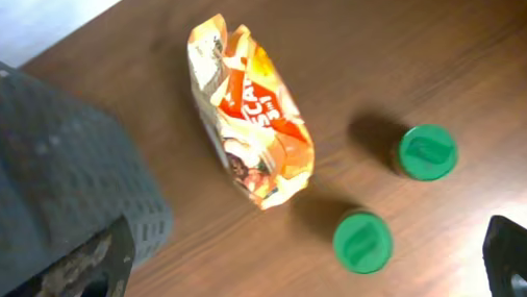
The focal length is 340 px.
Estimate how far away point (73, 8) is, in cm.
52.2
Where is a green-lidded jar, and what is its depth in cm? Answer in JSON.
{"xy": [362, 236], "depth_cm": 37.5}
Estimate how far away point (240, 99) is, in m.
0.35
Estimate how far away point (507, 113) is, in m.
0.47
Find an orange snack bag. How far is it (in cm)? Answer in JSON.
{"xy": [240, 71], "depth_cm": 35.7}
